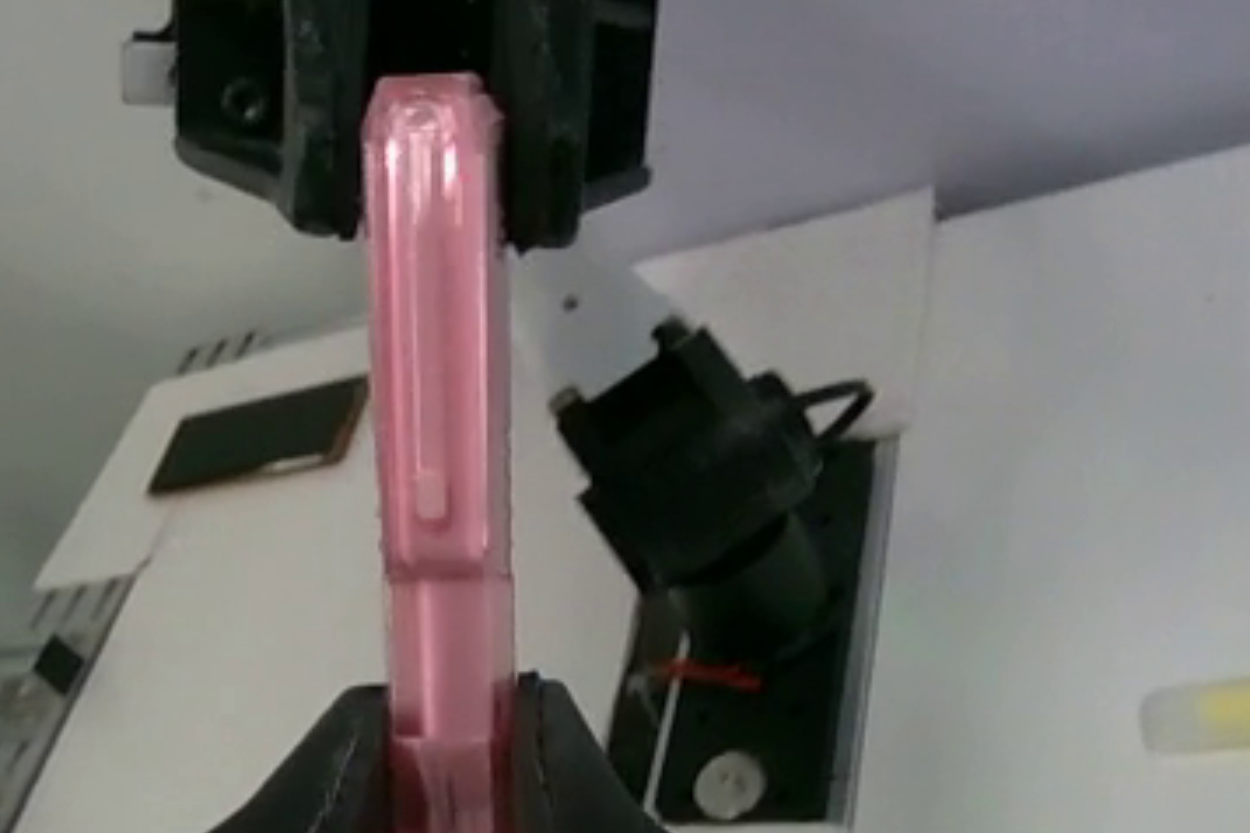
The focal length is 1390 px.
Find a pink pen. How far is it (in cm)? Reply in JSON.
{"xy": [435, 131], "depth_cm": 12.6}
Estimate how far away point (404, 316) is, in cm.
12.8
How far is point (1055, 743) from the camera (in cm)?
48.3
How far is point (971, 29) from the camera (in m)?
0.66
